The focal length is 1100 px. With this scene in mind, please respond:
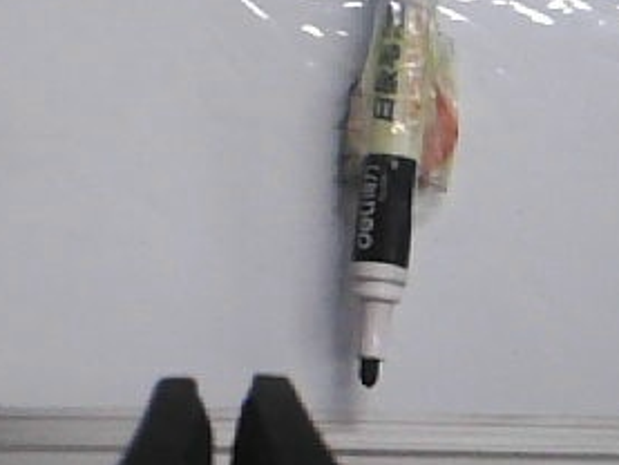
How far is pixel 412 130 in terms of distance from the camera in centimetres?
28.6

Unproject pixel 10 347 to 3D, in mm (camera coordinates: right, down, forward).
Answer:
(-78, 30, 286)

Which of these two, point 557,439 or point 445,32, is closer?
point 557,439

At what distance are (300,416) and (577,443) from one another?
0.209 metres

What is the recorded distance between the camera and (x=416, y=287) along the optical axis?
30.2 centimetres

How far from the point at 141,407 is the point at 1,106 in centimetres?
9.2

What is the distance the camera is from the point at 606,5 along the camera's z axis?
1.071 ft

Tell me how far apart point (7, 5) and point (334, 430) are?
14.9 cm

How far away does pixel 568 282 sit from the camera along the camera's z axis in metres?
0.307

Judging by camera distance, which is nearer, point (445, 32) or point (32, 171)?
point (32, 171)

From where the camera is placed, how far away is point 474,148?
1.023ft

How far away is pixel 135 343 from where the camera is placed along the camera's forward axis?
0.290m

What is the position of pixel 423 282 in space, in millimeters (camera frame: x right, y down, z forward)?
(31, 13, 303)

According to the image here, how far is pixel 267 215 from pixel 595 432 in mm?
102

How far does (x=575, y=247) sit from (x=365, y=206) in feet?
0.212

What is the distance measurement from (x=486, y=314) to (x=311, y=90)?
7.8 centimetres

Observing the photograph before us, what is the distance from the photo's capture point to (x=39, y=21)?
30.7 cm

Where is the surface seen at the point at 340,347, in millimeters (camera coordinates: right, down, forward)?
(8, 30, 296)

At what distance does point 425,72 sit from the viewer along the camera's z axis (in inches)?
11.47

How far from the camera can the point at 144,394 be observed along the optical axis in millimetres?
288
